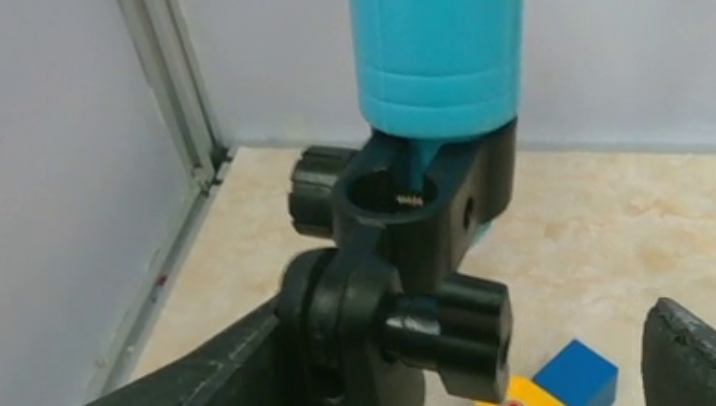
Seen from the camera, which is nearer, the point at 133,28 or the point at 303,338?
the point at 303,338

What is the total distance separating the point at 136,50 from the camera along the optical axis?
62.4 cm

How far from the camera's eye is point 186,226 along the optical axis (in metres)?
0.655

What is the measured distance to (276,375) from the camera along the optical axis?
0.420 feet

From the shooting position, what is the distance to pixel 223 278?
0.564m

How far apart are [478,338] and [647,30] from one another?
0.524 meters

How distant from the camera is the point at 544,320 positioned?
493 millimetres

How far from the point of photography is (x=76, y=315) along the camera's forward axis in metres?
0.544

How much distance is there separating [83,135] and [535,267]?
313 mm

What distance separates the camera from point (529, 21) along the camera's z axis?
587 mm

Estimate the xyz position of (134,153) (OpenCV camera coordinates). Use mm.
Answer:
(-163, -37, 622)

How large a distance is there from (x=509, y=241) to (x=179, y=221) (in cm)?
27.0

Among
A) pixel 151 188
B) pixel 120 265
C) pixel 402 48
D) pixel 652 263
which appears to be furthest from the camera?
pixel 151 188

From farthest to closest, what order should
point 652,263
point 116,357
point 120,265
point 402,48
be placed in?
point 120,265, point 116,357, point 652,263, point 402,48

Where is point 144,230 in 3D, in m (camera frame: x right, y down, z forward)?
(-0.159, 0.021, 0.628)

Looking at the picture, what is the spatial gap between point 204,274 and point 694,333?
48.5cm

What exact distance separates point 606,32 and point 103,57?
0.362 meters

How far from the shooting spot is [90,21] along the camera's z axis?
0.566 meters

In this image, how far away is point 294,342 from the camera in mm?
122

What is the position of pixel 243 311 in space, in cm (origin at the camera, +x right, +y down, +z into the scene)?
(-7.3, 7.2, 53.9)

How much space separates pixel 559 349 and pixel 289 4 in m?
0.338

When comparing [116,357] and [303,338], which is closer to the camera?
[303,338]
